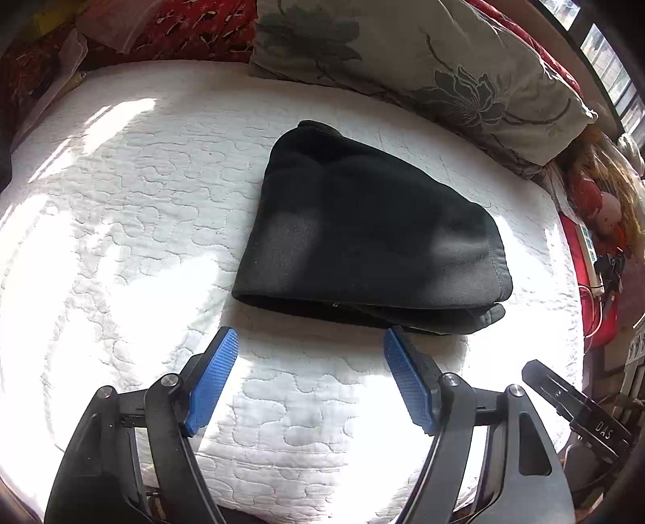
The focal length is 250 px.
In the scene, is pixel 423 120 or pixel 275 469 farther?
pixel 423 120

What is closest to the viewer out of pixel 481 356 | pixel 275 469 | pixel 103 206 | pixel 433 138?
pixel 275 469

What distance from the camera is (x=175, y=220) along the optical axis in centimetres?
17.0

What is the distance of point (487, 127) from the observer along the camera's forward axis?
30.6 cm

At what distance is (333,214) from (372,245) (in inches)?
1.24

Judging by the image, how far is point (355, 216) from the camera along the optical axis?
0.519 feet

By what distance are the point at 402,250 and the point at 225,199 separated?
0.455ft

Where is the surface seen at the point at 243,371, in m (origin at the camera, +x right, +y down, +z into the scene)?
(-0.043, 0.068, 0.144)

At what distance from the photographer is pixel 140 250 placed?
154mm

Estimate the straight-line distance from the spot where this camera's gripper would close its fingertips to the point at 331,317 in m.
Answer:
0.039

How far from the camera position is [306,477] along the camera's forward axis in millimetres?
129

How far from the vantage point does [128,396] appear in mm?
62

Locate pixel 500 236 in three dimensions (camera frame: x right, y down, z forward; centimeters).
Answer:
(17.3, -2.6, 17.8)

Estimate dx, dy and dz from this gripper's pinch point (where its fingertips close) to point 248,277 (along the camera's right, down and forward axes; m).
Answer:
(-0.035, -0.027, 0.006)

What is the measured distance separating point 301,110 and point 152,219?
21.1 cm

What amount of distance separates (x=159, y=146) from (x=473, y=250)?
0.301 m

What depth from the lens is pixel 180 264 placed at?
15.8 centimetres

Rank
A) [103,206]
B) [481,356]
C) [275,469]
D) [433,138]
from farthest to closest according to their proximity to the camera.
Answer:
[433,138]
[481,356]
[103,206]
[275,469]

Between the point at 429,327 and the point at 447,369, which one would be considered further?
the point at 447,369

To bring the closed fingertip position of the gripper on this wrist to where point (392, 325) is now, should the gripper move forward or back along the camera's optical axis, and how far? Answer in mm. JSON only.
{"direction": "forward", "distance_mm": 36}

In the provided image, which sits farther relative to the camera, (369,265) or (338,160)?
(338,160)

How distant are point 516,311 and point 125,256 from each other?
398 millimetres

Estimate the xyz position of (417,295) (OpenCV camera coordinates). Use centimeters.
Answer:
(6.5, 1.9, 14.2)

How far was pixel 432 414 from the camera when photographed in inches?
2.37

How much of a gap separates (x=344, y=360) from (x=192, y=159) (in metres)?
0.212

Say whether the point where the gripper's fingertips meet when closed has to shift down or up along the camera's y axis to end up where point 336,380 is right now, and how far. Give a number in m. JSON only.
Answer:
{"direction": "down", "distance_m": 0.044}

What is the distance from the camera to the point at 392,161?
0.585 ft
